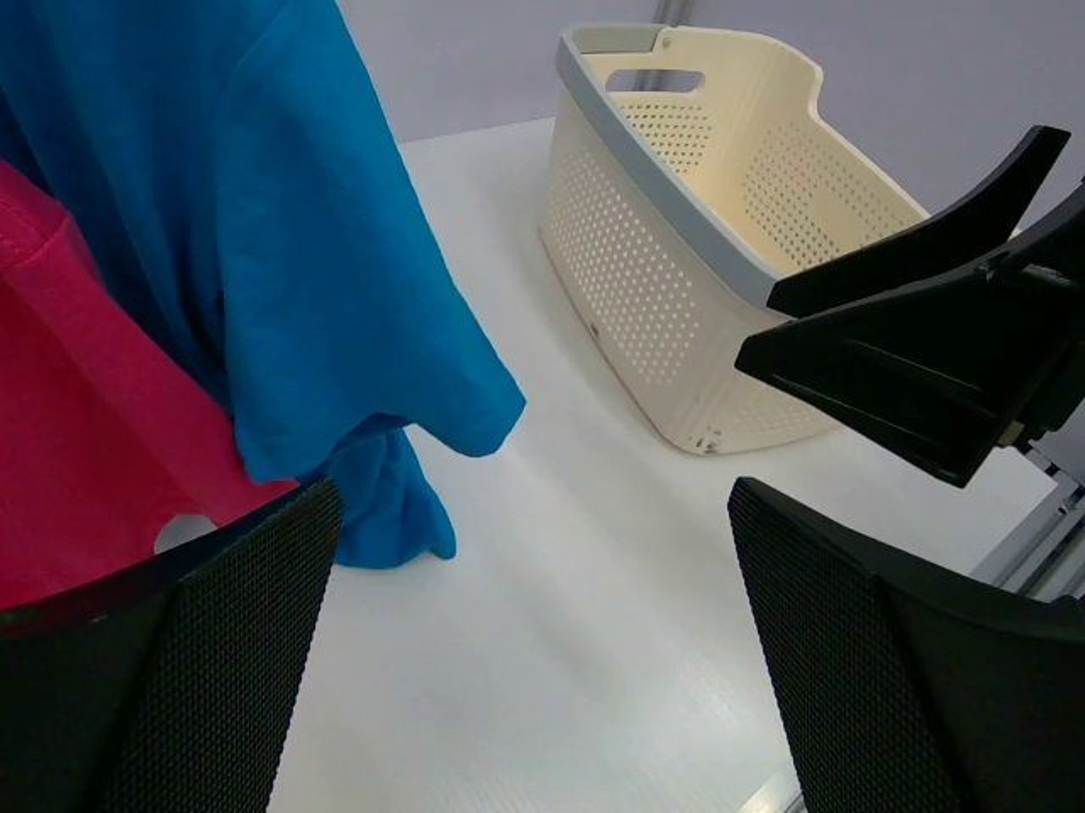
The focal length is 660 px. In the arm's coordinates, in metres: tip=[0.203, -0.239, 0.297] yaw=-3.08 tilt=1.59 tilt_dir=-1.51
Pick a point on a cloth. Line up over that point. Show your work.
Cloth: at (212, 143)
Where the gripper would land: (438, 785)
Gap right in the picture ≈ -0.102 m
Gap up in the picture ≈ 0.104 m
Picture right, in the arm's axes = (cos(yaw), sin(yaw)) = (cos(-3.08), sin(-3.08)) = (-0.998, -0.062)
Picture up, in the arm's axes = (-sin(yaw), cos(yaw)) = (0.062, -0.998)
Move = gap right × picture right + gap up × picture up = -0.102 × (-0.998, -0.062) + 0.104 × (0.062, -0.998) = (0.108, -0.097) m
Goal = tip + move = (0.203, -0.239) + (0.108, -0.097) = (0.311, -0.336) m
Length of the move = √(0.108² + (-0.097)²) = 0.145 m
Lined up before moving (within 0.02 m)? 0.145 ≥ 0.02, so no
